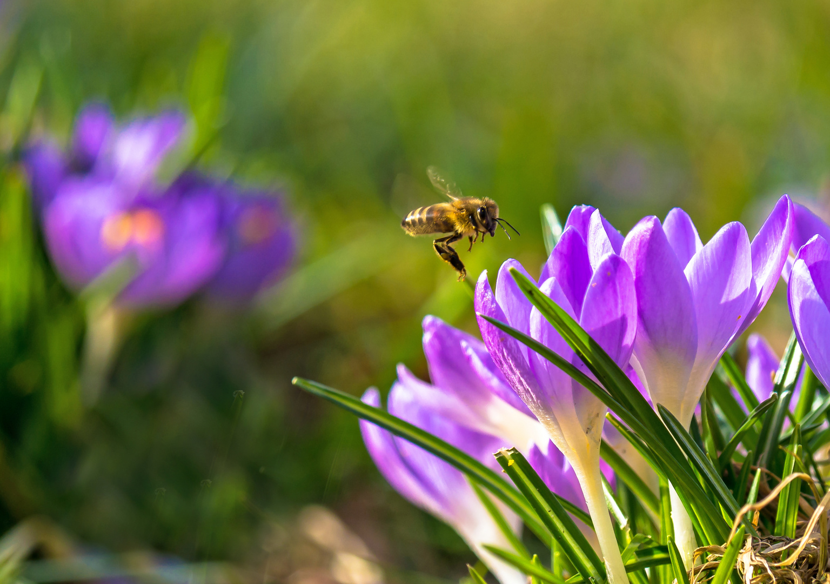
Question: How far is the grass blade at (621, 403) from me, looking through this camera?
Answer: 0.149 m

Question: how far away is the flower stem at (682, 529) from the camera in this shot
Answer: 0.158 m

Question: What does the grass blade at (621, 403) measure across?
Answer: 0.004 m

